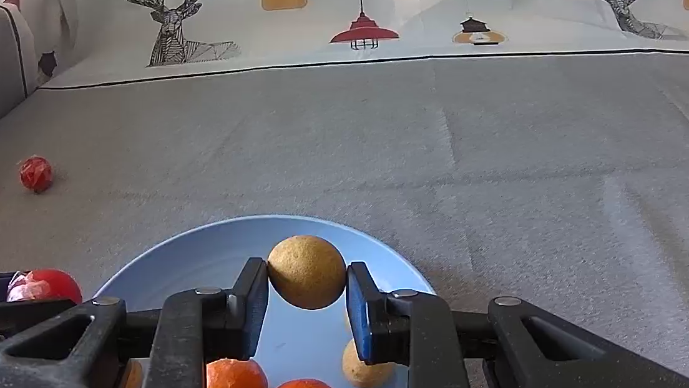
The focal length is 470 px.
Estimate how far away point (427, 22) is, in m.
0.555
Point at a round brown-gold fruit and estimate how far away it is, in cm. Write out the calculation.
Location: (306, 268)
Edge pixels: (268, 272), (346, 272)
Size in pixels = 346 − 268 = 78 px
Actual size ≈ 2.2 cm
Distance from the camera = focal length × actual size / size in pixels = 470 × 2.2 / 78 = 13.3 cm
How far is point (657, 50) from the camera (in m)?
0.453
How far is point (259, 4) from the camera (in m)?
0.597
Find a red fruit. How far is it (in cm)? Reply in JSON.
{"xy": [36, 285], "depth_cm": 15.7}
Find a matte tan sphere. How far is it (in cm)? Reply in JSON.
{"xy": [369, 381], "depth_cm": 19.9}
